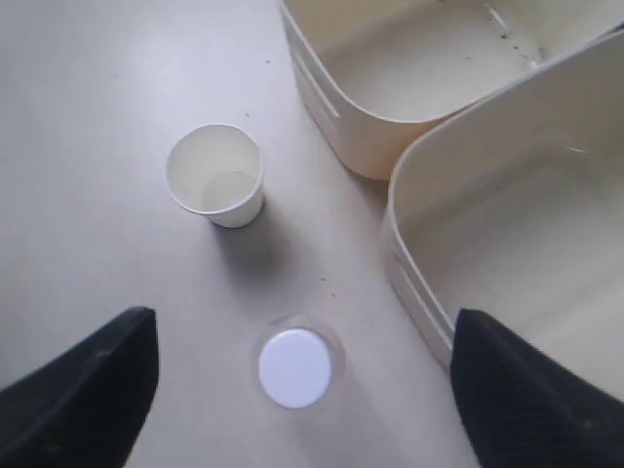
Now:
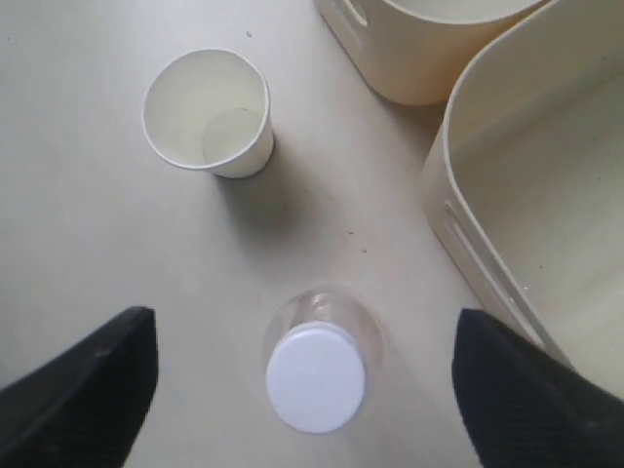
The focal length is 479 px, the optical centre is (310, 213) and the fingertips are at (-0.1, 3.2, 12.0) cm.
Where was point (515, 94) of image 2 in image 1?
[450, 178]
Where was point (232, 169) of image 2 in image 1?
[229, 218]
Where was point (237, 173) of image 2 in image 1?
[232, 222]
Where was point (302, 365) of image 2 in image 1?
[286, 356]
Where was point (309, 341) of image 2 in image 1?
[291, 339]
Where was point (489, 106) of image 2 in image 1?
[431, 186]
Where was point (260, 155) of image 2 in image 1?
[252, 209]
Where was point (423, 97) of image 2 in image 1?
[382, 174]
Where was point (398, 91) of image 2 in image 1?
[363, 168]
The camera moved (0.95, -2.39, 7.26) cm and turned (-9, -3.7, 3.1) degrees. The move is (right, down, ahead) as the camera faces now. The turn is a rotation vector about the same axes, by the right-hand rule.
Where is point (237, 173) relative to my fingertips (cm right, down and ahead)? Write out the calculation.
In image 1: (232, 222)
Lens distortion: small
Corrected for the turn = (232, 222) rotated by (9, 3.7, -3.1) degrees = (262, 150)
Shift in x = 262 - 237 = 25 px
Pixels from centre = 262 - 310 = -48 px
Depth = (focal length * move right - pixels from centre * move ahead) / shift = (479 * 0.95 - (-48) * 7.26) / 25 = (455.05 - (-348.48)) / 25 = 803.53 / 25 = 32.1 cm
Right of the camera = (x - centre x) * depth / focal length = (237 - 310) * 32.1 / 479 = -4.9 cm
Down from the camera = (y - centre y) * depth / focal length = (173 - 213) * 32.1 / 479 = -2.7 cm
Offset = (right, down, depth) - fingertips = (-4.9, -2.7, 32.1) - (-0.1, 3.2, 12.0) = (-4.8, -5.9, 20.1) cm
Is that point where the fingertips would close? no
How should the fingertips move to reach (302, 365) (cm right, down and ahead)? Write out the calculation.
In image 1: (286, 356)
Lens distortion: small
Corrected for the turn = (286, 356) rotated by (9, 3.7, -3.1) degrees = (323, 277)
Shift in y = 277 - 365 = -88 px
Pixels from centre = 277 - 213 = 64 px
Depth = (focal length * move down - pixels from centre * move ahead) / shift = (479 * (-2.39) - 64 * 7.26) / (-88) = (-1144.81 - 464.64) / (-88) = -1609.45 / (-88) = 18.3 cm
Right of the camera = (x - centre x) * depth / focal length = (302 - 310) * 18.3 / 479 = -0.3 cm
Down from the camera = (y - centre y) * depth / focal length = (365 - 213) * 18.3 / 479 = 5.8 cm
Offset = (right, down, depth) - fingertips = (-0.3, 5.8, 18.3) - (-0.1, 3.2, 12.0) = (-0.2, 2.6, 6.3) cm
Is that point where the fingertips would close? no
